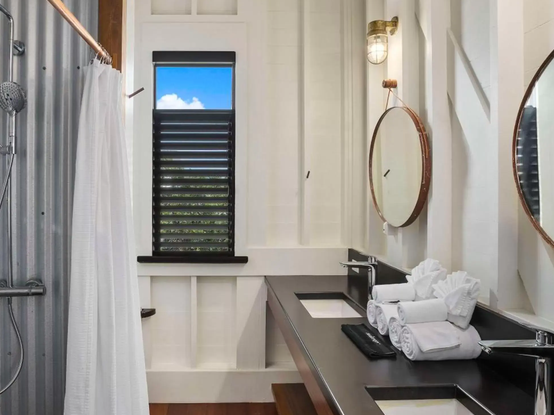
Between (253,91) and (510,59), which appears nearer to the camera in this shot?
(510,59)

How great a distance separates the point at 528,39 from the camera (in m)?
1.47

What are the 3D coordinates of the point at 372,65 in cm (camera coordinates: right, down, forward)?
(55, -84, 258)

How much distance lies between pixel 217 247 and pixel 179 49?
1310 millimetres

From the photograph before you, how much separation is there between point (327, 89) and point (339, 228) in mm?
936

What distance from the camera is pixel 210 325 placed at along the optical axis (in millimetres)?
2847

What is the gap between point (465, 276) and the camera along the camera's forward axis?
156cm

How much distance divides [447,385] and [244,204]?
172 cm

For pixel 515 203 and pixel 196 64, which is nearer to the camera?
pixel 515 203

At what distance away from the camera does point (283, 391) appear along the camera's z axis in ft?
8.56

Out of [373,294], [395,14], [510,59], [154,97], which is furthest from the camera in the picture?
[154,97]

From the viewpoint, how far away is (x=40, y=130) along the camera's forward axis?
1721mm

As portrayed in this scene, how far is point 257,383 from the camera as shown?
2825 millimetres

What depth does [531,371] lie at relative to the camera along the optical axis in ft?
4.28

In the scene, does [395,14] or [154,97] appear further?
[154,97]

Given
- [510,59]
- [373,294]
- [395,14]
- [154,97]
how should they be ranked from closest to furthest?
[510,59] < [373,294] < [395,14] < [154,97]

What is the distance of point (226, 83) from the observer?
2800 mm

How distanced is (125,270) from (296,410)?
4.34ft

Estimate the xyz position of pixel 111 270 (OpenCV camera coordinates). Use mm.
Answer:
(-595, 225, 1488)

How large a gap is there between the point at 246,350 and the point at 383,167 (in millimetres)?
1458

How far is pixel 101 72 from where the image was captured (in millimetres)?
1480

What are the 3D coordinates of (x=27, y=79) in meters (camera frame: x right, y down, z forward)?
(-1.06, -0.55, 1.69)

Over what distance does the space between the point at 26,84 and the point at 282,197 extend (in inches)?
66.3
